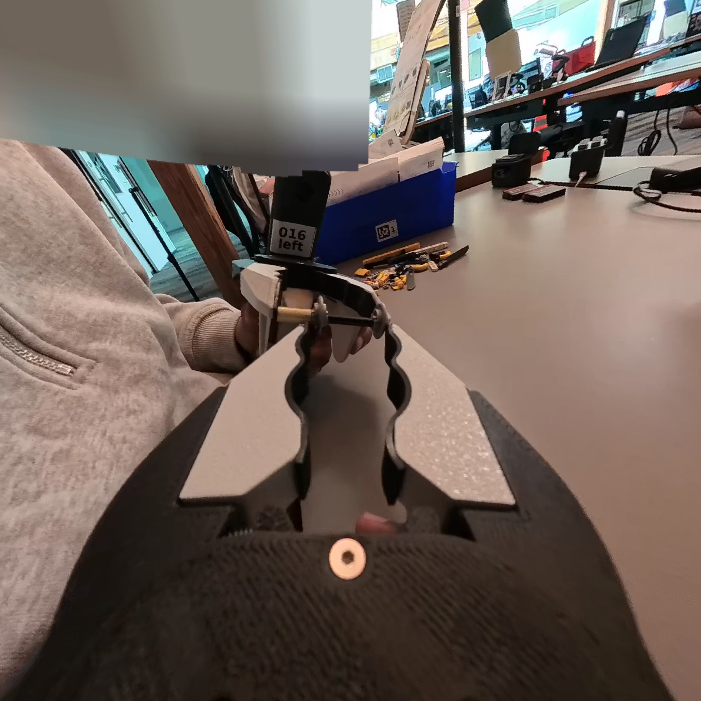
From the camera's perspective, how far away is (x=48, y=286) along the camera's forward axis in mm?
178

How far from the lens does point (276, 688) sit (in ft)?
0.123

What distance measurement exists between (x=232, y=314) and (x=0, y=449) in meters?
0.225

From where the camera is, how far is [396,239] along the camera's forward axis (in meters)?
0.573

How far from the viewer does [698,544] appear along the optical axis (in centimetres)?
13.5

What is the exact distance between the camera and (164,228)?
4796 mm

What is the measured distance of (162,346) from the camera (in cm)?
25.1

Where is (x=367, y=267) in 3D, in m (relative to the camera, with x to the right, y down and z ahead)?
(0.030, -0.142, 0.511)

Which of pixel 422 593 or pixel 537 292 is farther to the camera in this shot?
pixel 537 292

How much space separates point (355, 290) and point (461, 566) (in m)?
0.162

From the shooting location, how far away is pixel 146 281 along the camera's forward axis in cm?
32.2

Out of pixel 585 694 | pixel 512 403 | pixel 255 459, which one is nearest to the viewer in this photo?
pixel 585 694

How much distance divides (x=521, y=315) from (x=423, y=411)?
26.9 cm

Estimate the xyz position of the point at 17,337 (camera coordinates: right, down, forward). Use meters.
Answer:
(-0.169, -0.007, 0.152)

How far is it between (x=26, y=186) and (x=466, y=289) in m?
0.390

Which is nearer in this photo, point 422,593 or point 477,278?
point 422,593

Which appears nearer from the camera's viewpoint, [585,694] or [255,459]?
[585,694]

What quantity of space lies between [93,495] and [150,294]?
17.4 centimetres

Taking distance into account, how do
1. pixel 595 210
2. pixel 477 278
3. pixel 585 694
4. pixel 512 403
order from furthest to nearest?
pixel 595 210, pixel 477 278, pixel 512 403, pixel 585 694

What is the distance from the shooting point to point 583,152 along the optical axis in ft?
1.827

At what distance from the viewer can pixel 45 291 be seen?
17.5 centimetres

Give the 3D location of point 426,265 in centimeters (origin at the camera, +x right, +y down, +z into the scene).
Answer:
(11.3, -12.6, 44.3)

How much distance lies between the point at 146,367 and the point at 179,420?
4.6 cm
